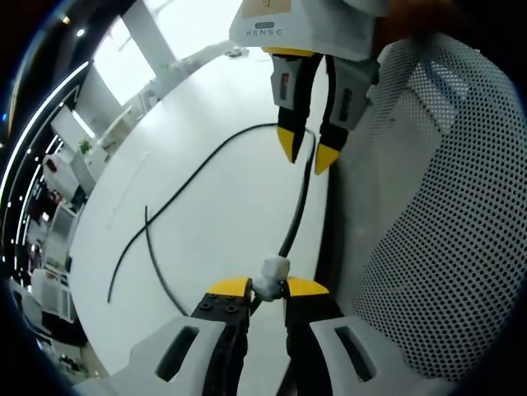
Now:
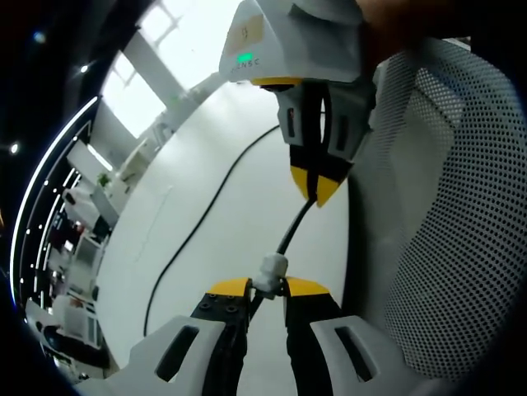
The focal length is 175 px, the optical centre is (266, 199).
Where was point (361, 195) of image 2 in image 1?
[342, 181]
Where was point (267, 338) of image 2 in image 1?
hidden
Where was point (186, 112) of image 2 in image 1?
[175, 82]
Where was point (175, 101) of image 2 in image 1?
[166, 69]
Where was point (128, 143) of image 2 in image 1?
[112, 110]
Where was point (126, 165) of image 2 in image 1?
[108, 132]
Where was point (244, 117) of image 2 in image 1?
[234, 92]
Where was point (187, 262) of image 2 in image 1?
[158, 231]
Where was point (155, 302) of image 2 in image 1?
[124, 272]
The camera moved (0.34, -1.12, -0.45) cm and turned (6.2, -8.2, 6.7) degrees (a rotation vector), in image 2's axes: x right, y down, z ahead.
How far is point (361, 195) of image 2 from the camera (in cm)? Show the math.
Match in image 1: (342, 181)
Lens distortion: too large to triangulate
Depth ≈ 23.1 cm
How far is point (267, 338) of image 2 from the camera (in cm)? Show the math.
Match in image 1: hidden, so can't triangulate
Depth ≈ 17.7 cm
